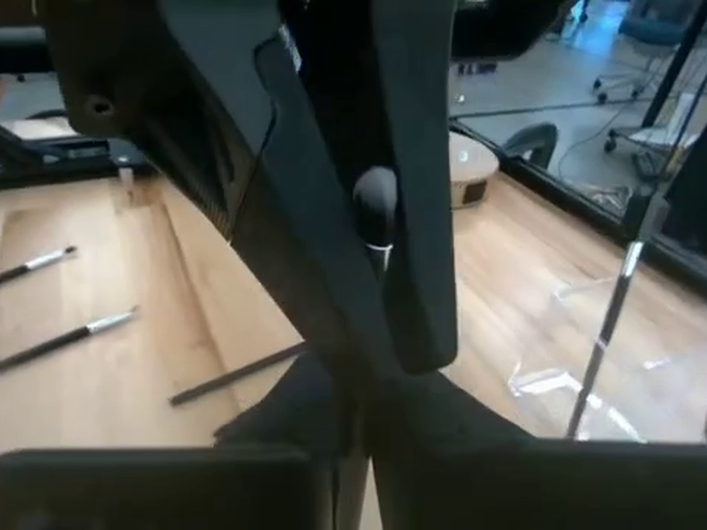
Question: What is the distance between the camera and the point at (457, 415)?
A. 68 mm
B. 37 mm
Answer: A

Question: the depth at the point at (604, 287)?
A. 275 mm
B. 420 mm
Answer: B

Question: is the point at (656, 264) closer than 970 mm to the camera
A. Yes
B. No
Answer: A

Question: I'm wondering how far the point at (656, 264) is from the point at (405, 367).
A. 1319 mm
B. 452 mm
C. 923 mm
D. 646 mm
Answer: B

